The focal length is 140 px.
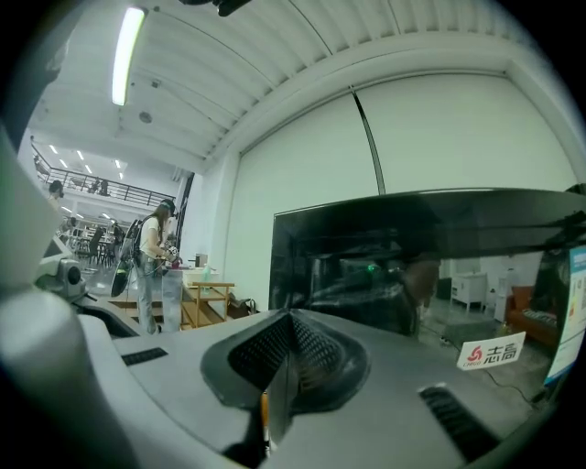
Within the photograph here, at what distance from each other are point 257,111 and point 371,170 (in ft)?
5.03

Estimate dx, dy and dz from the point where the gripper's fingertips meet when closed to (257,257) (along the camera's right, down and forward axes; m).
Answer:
(-0.324, 0.144, 1.153)

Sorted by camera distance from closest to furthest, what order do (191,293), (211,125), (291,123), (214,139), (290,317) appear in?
1. (290,317)
2. (191,293)
3. (291,123)
4. (211,125)
5. (214,139)

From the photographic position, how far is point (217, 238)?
1.62m

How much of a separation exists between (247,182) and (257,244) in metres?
0.83

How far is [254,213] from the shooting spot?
4.614 ft

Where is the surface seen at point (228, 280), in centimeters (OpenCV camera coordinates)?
(-78.2, 53.1, 154.2)

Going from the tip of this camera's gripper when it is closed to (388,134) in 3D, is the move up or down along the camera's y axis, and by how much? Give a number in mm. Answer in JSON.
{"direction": "up", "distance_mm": 764}

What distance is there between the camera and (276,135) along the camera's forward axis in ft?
4.68

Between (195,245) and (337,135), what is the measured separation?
2.41 m

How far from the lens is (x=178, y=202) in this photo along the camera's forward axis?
481.6cm

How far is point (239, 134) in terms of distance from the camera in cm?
154.9

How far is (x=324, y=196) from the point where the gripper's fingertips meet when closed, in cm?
92.7

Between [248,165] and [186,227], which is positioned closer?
[248,165]

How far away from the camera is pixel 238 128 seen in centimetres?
151.6

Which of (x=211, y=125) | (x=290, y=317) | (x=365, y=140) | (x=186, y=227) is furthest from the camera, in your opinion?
(x=186, y=227)

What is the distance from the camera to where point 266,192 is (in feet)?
4.38

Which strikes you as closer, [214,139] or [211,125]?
[211,125]

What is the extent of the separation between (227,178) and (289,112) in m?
1.15

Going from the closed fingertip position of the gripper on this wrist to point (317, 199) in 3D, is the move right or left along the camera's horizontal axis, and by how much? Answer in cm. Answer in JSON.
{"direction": "right", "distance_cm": 18.1}

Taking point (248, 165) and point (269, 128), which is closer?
point (269, 128)

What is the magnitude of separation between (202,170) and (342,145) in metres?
2.63

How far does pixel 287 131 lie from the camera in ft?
4.37

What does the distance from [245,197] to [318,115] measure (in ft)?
3.88

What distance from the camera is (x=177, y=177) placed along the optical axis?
5.00 metres

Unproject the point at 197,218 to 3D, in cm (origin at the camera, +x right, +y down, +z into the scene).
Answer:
(-167.6, -32.0, 212.7)

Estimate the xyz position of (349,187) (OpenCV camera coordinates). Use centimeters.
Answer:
(36.6, -32.4, 84.1)
